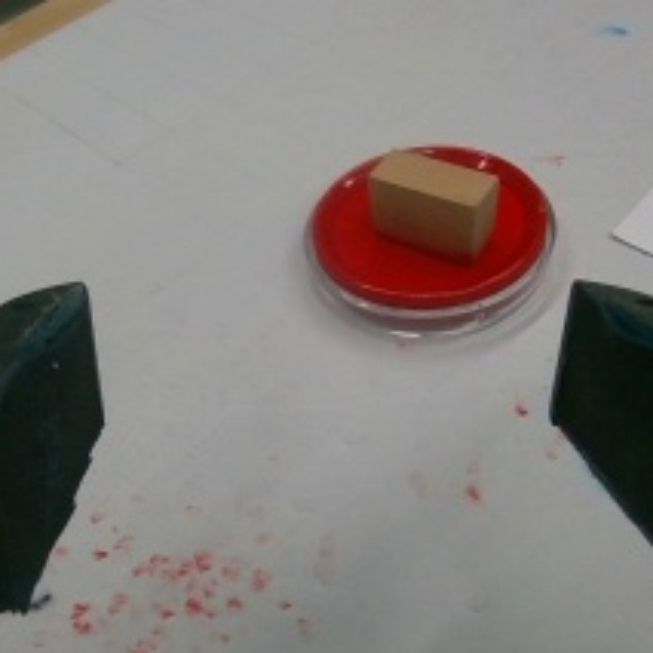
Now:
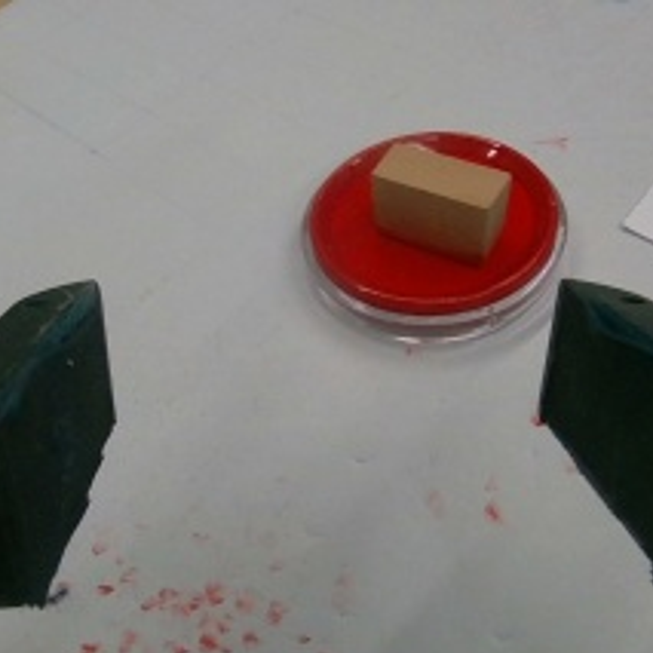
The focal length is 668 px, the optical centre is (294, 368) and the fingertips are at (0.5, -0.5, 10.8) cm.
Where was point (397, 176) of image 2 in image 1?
[390, 177]
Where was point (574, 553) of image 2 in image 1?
[552, 532]
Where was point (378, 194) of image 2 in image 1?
[374, 196]
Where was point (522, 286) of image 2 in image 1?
[511, 283]
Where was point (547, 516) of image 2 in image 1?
[526, 498]
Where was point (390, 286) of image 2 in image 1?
[385, 283]
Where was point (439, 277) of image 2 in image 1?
[432, 275]
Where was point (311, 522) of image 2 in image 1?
[298, 498]
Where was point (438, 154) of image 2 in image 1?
[431, 160]
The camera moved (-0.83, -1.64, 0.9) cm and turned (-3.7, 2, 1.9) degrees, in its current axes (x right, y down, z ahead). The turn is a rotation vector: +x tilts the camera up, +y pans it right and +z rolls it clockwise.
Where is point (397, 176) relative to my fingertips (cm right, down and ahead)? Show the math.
Match in image 1: (390, 177)
Lens distortion: small
Corrected for the turn = (390, 177) rotated by (3.7, -2, -1.9) degrees = (361, 128)
Parallax in y = 128 - 176 = -48 px
Pixels from centre = 128 - 368 = -240 px
Depth = (focal length * move down - pixels from centre * move ahead) / parallax = (668 * (-1.64) - (-240) * 0.9) / (-48) = (-1095.52 - (-216)) / (-48) = -879.52 / (-48) = 18.3 cm
Right of the camera = (x - centre x) * depth / focal length = (397 - 294) * 18.3 / 668 = 2.8 cm
Down from the camera = (y - centre y) * depth / focal length = (176 - 368) * 18.3 / 668 = -5.3 cm
From the fingertips = (right, down, depth) - fingertips = (2.8, -5.3, 18.3) - (0.5, -0.5, 10.8) = (2.3, -4.8, 7.5) cm
Would closing now pinch that exact spot? no
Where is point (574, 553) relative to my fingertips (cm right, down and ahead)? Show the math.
Match in image 1: (552, 532)
Lens distortion: small
Corrected for the turn = (552, 532) rotated by (3.7, -2, -1.9) degrees = (527, 477)
Parallax in y = 477 - 553 = -76 px
Pixels from centre = 477 - 368 = 109 px
Depth = (focal length * move down - pixels from centre * move ahead) / parallax = (668 * (-1.64) - 109 * 0.9) / (-76) = (-1095.52 - 98.1) / (-76) = -1193.62 / (-76) = 15.7 cm
Right of the camera = (x - centre x) * depth / focal length = (574 - 294) * 15.7 / 668 = 6.6 cm
Down from the camera = (y - centre y) * depth / focal length = (553 - 368) * 15.7 / 668 = 4.3 cm
From the fingertips = (right, down, depth) - fingertips = (6.6, 4.3, 15.7) - (0.5, -0.5, 10.8) = (6.1, 4.8, 4.9) cm
Would closing now pinch that exact spot? no
